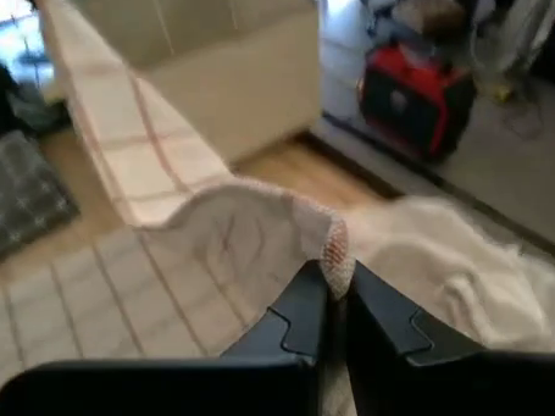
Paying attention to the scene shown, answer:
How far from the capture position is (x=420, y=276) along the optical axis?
46.7cm

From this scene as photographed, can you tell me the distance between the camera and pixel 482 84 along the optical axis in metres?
2.231

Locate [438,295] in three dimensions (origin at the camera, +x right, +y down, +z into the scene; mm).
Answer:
(167, 91, 400)

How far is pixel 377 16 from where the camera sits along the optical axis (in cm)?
252.8

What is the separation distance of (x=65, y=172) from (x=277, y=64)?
1.270 feet

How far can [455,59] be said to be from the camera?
7.378 ft

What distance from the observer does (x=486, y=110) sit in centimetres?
213.6

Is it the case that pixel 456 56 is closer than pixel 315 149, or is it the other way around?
pixel 315 149

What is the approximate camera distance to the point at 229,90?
55.0 cm

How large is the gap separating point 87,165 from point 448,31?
7.673ft

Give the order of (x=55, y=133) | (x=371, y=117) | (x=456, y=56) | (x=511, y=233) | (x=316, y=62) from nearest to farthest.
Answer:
(x=316, y=62) < (x=55, y=133) < (x=511, y=233) < (x=371, y=117) < (x=456, y=56)

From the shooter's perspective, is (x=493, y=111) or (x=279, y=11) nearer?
(x=279, y=11)

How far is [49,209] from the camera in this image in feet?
1.852

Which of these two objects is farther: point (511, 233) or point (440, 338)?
point (511, 233)

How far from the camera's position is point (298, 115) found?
653 millimetres

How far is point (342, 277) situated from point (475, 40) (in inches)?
110.58

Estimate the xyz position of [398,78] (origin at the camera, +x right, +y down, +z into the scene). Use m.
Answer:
(0.519, -0.554, 1.667)

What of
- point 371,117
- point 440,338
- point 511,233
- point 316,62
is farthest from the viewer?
point 371,117

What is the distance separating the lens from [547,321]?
376mm

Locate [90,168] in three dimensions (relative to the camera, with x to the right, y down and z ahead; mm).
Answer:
(-305, -64, 661)

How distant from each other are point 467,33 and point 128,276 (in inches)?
104.37

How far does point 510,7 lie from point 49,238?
2.830m

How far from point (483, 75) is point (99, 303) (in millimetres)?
2335
